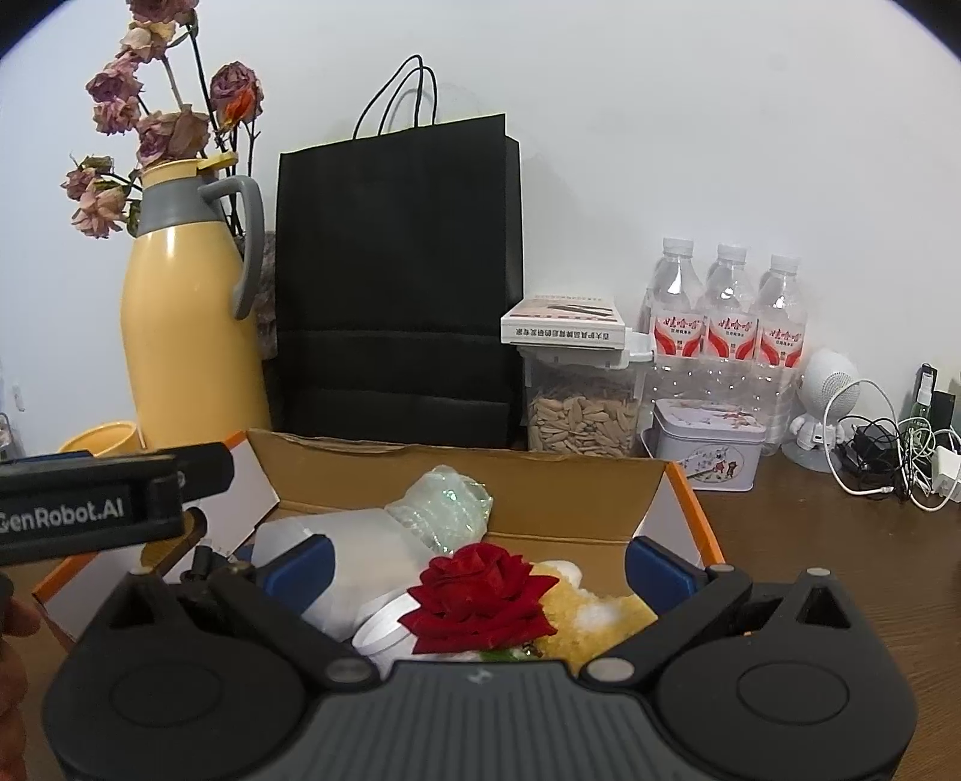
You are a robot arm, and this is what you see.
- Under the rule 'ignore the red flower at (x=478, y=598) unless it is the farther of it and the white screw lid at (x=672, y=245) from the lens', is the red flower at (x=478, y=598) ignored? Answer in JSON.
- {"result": "yes"}
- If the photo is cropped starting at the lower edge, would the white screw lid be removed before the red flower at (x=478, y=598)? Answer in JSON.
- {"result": "no"}
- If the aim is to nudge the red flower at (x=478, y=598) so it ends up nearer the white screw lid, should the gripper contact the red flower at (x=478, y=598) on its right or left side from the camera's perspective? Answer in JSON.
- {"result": "left"}
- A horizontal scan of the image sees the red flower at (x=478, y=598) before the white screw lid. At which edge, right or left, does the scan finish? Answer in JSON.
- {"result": "right"}
